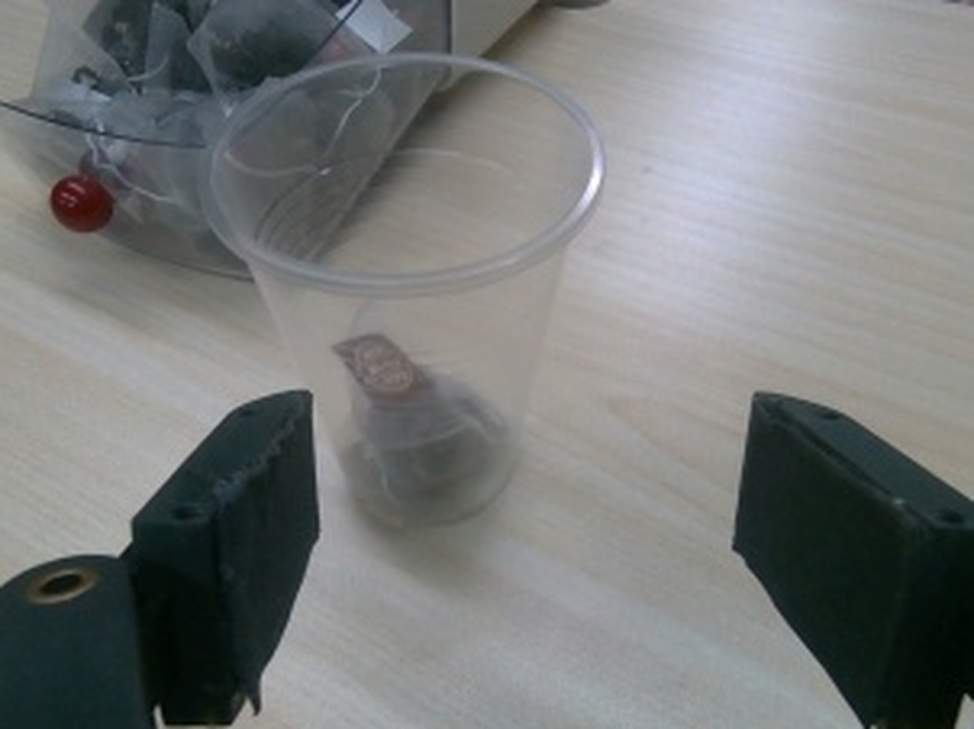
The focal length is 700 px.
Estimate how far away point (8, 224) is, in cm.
25.8
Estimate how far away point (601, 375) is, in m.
0.213
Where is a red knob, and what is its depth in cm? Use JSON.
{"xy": [82, 201], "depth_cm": 21.1}
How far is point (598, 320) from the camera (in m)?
0.227
